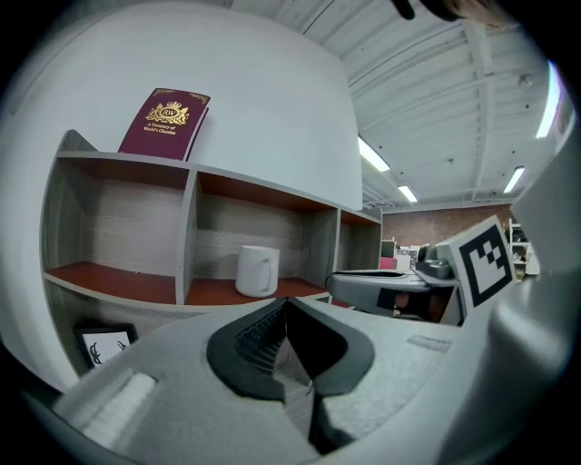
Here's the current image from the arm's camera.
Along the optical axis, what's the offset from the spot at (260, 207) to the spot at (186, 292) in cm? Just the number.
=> -17.4
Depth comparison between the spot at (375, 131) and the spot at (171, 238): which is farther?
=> spot at (375, 131)
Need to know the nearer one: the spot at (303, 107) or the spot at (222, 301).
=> spot at (222, 301)
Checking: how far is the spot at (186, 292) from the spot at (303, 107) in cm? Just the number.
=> 69.1
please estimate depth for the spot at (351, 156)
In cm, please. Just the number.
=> 58.1
